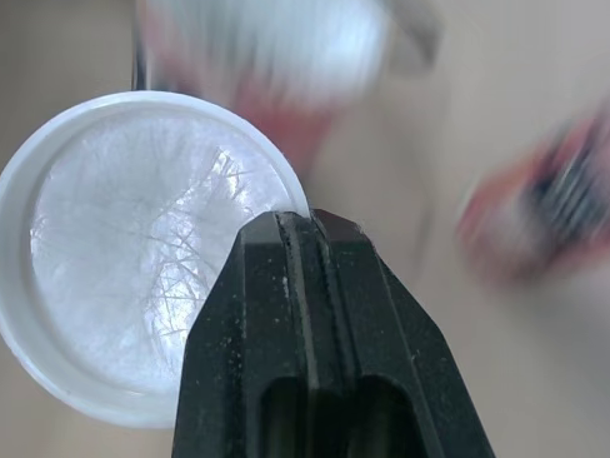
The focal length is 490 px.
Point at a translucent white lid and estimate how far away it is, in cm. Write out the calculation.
Location: (144, 254)
Edge pixels: (35, 381), (212, 104)
Size in pixels = √((212 - 35)² + (381 - 104)²) = 329 px
Actual size ≈ 6.7 cm
Distance from the camera = focal length × actual size / size in pixels = 490 × 6.7 / 329 = 10.0 cm
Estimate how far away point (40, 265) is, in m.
0.107
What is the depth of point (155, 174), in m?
0.109
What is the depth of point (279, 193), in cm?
10.5
